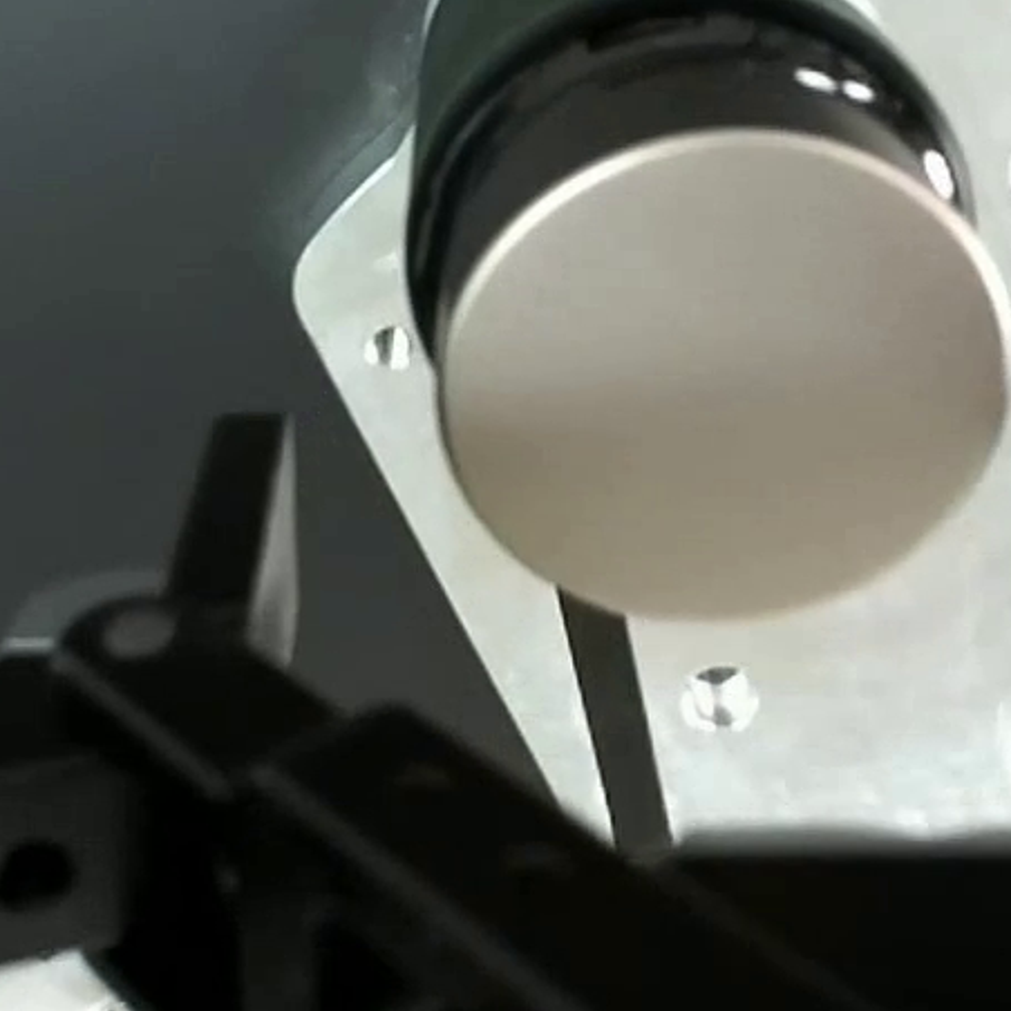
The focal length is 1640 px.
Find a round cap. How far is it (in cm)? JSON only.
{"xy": [730, 316], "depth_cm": 15.3}
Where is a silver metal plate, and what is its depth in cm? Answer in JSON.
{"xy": [929, 707], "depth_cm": 31.4}
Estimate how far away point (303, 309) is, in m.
0.287
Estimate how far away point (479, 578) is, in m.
0.310
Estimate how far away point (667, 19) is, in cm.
17.7
